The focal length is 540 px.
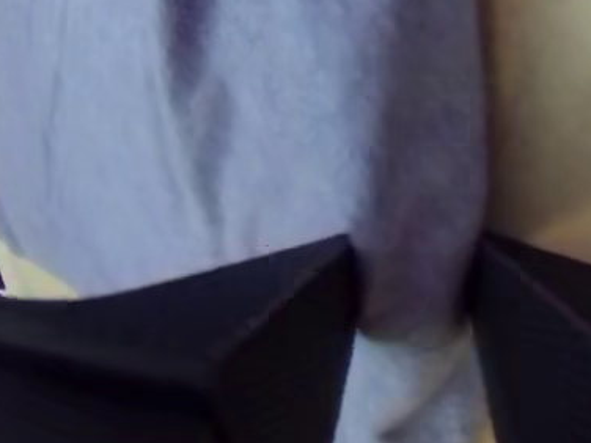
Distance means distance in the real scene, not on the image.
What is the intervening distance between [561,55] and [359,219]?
4.8 cm

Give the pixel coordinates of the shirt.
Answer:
[294,57]

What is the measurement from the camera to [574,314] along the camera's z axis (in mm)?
53

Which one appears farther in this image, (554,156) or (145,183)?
(145,183)

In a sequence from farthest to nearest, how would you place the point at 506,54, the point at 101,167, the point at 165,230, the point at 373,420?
the point at 101,167
the point at 165,230
the point at 373,420
the point at 506,54

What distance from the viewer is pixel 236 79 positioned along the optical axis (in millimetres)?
150

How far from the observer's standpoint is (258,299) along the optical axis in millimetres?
68

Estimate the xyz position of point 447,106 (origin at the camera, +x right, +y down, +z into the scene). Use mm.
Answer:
(27, -21, 93)

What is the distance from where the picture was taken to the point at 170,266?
21.8cm

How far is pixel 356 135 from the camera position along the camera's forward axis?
10.0cm

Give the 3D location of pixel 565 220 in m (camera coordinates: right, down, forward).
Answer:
(0.050, 0.001, 0.093)

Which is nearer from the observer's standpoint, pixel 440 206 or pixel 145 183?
pixel 440 206

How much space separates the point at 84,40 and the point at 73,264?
0.16 metres

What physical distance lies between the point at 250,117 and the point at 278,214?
0.094 feet

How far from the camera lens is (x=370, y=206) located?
0.332 ft

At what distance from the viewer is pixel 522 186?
96 mm

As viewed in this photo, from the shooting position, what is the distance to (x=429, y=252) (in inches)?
3.95
